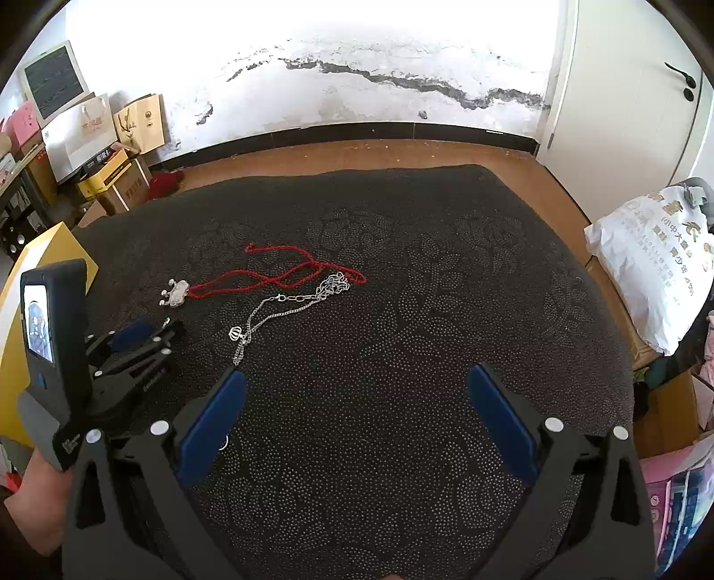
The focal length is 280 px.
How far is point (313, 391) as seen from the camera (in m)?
0.19

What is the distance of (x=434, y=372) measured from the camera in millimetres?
198

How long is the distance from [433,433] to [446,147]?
4.982 feet

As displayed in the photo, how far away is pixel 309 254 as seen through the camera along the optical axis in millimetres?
272

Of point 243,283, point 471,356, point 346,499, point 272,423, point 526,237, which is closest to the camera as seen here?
point 346,499

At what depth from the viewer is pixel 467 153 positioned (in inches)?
50.65

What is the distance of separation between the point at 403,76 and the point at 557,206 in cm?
101.6

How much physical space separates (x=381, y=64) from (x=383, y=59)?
0.108 feet

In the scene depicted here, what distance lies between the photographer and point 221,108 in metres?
1.12

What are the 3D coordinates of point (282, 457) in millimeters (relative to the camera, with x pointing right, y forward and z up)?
(-55, 165, -118)

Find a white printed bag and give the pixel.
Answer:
[656, 259]

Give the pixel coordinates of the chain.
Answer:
[277, 312]

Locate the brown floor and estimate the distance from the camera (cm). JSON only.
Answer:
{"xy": [357, 152], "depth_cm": 128.4}

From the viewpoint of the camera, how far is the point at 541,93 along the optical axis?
39.53 inches

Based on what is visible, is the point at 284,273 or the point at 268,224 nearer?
the point at 284,273

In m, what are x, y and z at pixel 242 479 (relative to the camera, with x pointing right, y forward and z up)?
(-0.085, 0.153, -0.138)

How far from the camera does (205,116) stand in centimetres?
113.5

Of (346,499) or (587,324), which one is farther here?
(587,324)

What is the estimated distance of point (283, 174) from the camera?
1.20 metres

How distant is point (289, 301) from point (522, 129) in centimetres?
176.8

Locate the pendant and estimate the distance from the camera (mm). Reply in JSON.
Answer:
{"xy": [175, 298], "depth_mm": 241}
